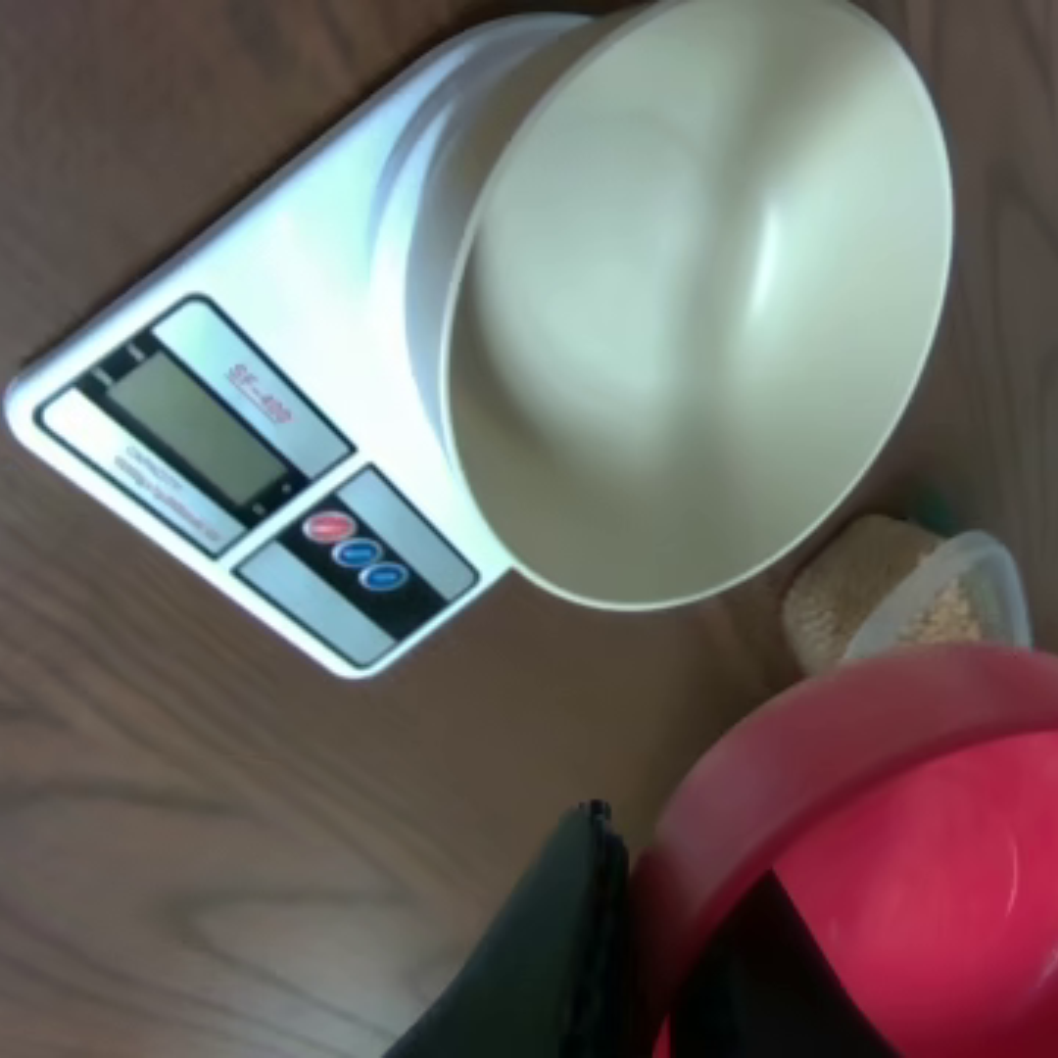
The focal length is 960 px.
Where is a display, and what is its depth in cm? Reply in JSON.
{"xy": [160, 392], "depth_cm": 25.7}
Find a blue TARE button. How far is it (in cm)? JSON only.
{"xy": [389, 574], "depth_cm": 32.7}
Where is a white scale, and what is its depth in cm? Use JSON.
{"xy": [224, 407], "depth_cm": 26.8}
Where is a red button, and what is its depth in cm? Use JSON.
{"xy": [330, 527], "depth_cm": 30.6}
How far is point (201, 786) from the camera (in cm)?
34.4
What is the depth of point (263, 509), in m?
0.291
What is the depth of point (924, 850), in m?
0.111
